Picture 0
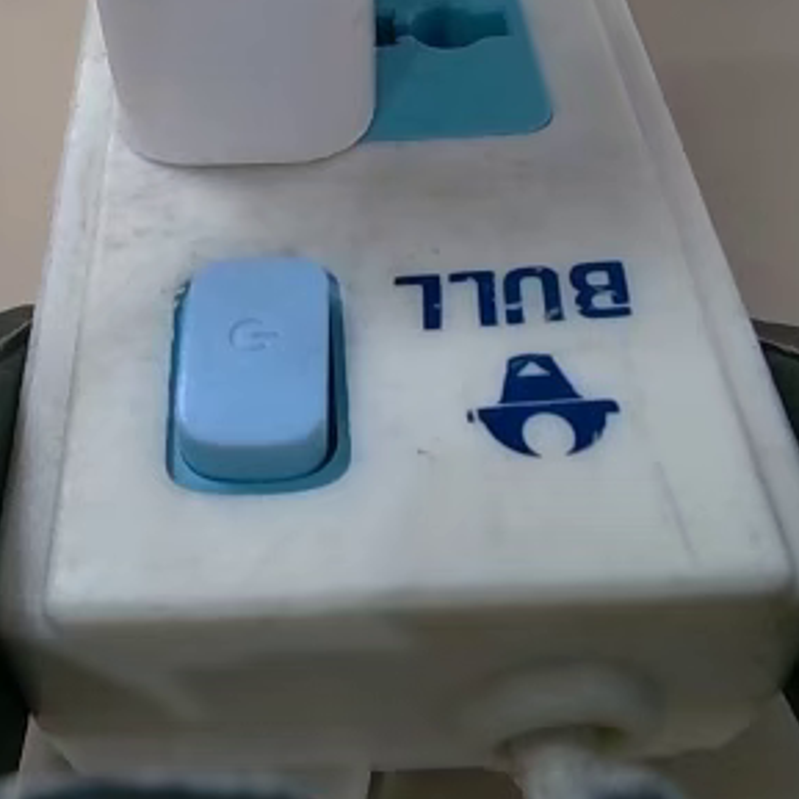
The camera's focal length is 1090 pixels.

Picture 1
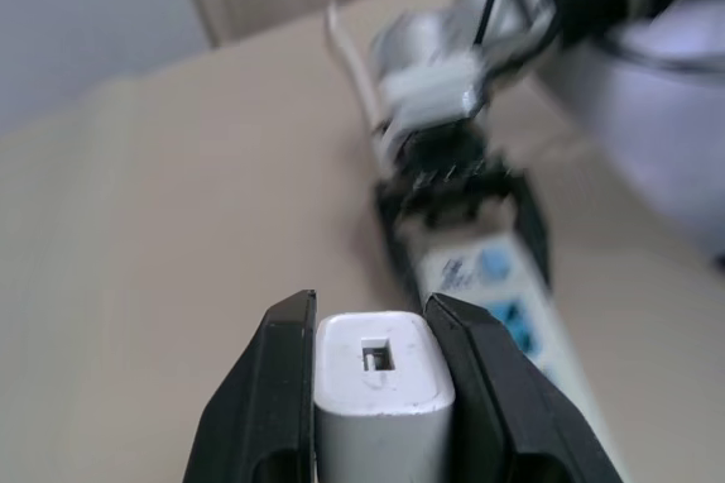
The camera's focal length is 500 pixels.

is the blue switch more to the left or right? right
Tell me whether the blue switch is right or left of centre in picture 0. left
